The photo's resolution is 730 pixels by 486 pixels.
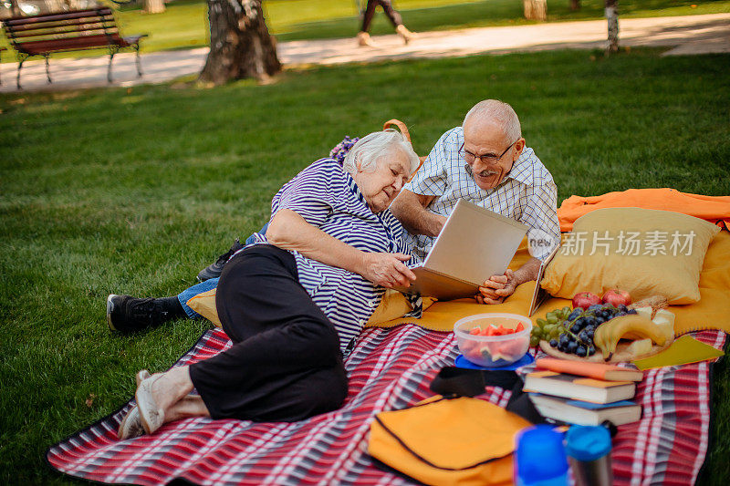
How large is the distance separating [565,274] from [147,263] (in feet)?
10.0

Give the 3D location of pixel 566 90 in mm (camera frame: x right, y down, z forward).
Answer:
(2680, -2029, 8922)

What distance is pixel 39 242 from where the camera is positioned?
220 inches

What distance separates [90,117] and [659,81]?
8410 millimetres

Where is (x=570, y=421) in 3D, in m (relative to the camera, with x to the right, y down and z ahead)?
(0.75, 0.65, 2.45)

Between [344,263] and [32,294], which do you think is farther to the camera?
[32,294]

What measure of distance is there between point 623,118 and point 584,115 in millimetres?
480

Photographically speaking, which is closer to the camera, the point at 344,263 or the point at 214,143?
the point at 344,263

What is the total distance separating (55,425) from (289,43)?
15618 millimetres

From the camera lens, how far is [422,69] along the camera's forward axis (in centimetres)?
1166

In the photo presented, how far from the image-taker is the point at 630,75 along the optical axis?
9.06 m

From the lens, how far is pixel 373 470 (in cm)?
236

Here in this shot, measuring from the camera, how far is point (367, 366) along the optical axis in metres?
3.22

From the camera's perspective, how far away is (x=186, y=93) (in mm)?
11695

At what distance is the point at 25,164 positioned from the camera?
8359 mm

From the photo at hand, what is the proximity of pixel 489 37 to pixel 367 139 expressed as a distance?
11891 millimetres

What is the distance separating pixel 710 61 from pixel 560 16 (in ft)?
28.3

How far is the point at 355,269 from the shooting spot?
3.27 m

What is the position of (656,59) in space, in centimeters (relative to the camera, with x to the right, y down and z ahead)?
(414, -261, 952)

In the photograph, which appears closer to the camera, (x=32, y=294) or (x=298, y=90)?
(x=32, y=294)

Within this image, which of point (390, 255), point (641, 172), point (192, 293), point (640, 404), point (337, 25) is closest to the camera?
point (640, 404)

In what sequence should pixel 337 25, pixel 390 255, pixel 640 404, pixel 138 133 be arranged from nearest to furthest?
pixel 640 404, pixel 390 255, pixel 138 133, pixel 337 25

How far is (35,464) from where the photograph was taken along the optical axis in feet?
8.85
